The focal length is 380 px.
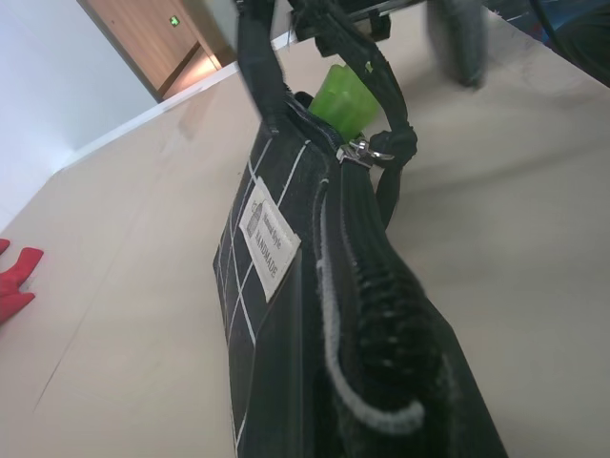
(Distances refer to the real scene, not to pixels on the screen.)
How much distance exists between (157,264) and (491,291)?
267 millimetres

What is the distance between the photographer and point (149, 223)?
0.396 m

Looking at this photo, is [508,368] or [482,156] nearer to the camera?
[508,368]

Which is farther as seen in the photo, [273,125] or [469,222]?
[469,222]

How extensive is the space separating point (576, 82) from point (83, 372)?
38.3cm

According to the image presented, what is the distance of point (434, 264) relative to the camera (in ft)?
0.604

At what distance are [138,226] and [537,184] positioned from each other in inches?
14.51

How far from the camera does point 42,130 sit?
883 millimetres

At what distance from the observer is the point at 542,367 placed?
0.131 m

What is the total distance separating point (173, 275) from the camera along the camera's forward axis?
0.300m

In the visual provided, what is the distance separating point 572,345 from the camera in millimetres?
131

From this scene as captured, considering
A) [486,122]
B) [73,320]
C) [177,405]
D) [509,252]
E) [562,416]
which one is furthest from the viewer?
[73,320]

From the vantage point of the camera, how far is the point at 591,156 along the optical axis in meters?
0.182

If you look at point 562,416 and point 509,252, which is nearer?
point 562,416

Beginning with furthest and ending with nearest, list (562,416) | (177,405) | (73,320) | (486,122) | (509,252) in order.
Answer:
1. (73,320)
2. (486,122)
3. (177,405)
4. (509,252)
5. (562,416)

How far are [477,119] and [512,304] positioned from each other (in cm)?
14.4

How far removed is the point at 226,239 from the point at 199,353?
0.076 m

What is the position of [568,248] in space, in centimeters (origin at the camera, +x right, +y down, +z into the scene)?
(11.1, 1.0, 15.6)

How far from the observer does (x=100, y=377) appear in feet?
0.839

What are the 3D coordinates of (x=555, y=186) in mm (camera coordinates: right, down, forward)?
(121, -18, 181)

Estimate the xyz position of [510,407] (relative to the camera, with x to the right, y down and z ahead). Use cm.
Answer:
(7.1, 6.4, 12.8)

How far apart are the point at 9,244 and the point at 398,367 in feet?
2.482

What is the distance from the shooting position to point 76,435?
227 mm
